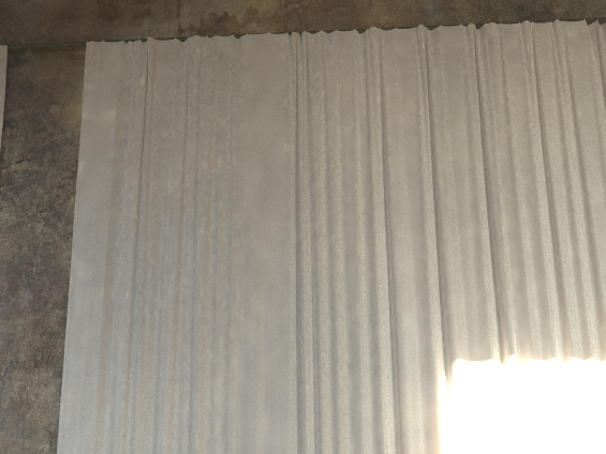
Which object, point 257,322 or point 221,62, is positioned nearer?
point 257,322

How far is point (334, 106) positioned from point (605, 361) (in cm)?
419

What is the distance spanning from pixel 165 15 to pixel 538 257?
5.48 m

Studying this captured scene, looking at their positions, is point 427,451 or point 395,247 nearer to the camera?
point 427,451

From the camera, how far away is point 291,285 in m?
10.4

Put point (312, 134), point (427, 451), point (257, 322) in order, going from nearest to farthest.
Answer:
point (427, 451)
point (257, 322)
point (312, 134)

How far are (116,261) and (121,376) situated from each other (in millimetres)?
1424

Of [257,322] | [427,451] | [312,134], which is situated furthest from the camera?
[312,134]

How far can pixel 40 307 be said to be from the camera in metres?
10.5

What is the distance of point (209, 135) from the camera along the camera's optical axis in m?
11.3

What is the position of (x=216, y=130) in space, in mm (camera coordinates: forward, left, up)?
(11377, 1025, 1115)

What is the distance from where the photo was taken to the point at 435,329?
10.2m

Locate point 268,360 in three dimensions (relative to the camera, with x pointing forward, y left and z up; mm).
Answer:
(10012, 357, -1409)

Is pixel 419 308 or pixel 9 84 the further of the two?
pixel 9 84

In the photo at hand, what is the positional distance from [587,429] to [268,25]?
617 cm

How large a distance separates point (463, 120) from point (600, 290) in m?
2.51

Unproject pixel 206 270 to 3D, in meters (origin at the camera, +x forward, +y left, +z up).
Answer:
(10.47, 1.06, -0.47)

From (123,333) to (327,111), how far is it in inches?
140

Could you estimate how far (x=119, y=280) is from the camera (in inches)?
413

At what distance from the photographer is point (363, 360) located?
9.99 meters

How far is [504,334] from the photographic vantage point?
10.1 meters

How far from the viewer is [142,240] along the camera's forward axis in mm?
10636

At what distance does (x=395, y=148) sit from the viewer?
11.2m
